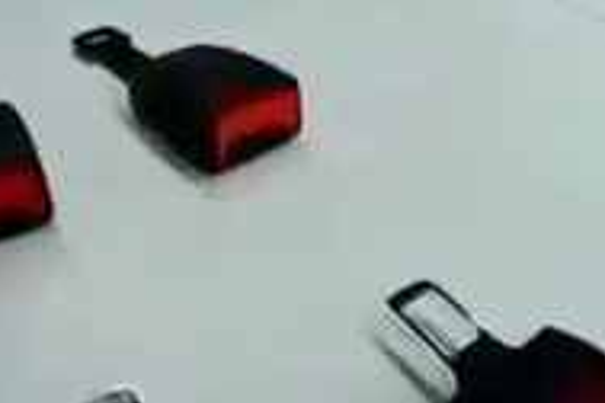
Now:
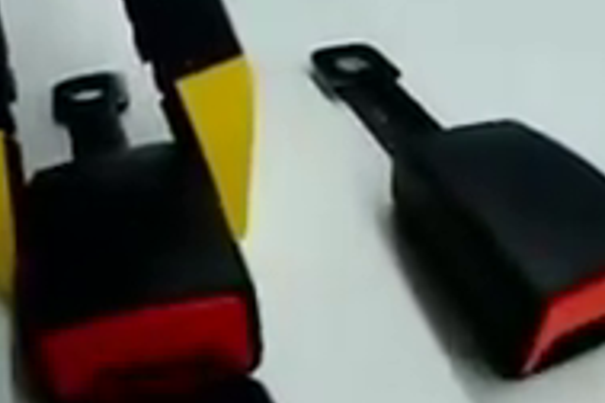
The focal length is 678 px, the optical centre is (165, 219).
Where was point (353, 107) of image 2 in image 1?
[102, 63]
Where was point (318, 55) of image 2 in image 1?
[76, 39]
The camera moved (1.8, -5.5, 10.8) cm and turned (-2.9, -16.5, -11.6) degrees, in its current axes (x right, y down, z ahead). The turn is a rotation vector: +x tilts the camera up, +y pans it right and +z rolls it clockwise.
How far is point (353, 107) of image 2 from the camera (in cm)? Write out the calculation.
Match in image 1: (102, 63)
Lens distortion: too large to triangulate
Depth by eye ≈ 22.6 cm
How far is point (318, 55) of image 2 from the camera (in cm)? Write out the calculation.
Match in image 1: (76, 39)
Lens distortion: too large to triangulate
Depth by eye ≈ 24.6 cm
